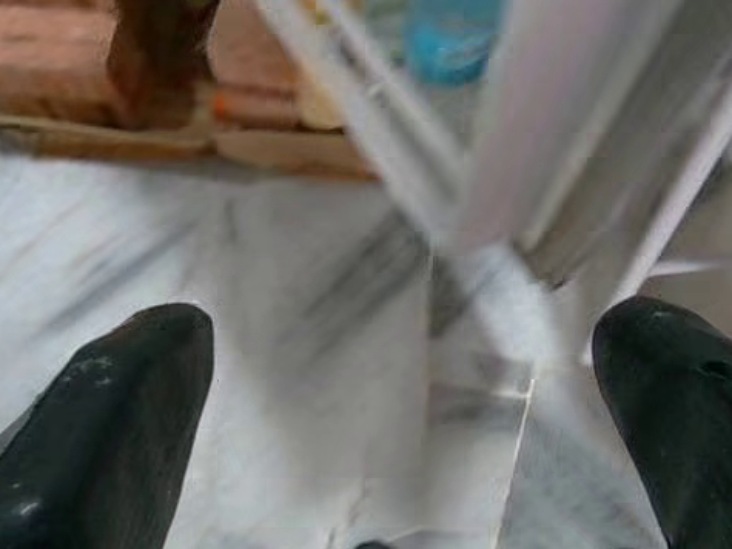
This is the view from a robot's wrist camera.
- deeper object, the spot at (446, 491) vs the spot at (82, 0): the spot at (82, 0)
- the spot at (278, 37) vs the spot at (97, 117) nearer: the spot at (278, 37)
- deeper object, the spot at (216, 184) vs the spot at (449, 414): the spot at (216, 184)
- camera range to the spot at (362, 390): 0.76 meters
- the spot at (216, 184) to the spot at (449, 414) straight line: 0.45 meters
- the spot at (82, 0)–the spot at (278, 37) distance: 0.29 meters
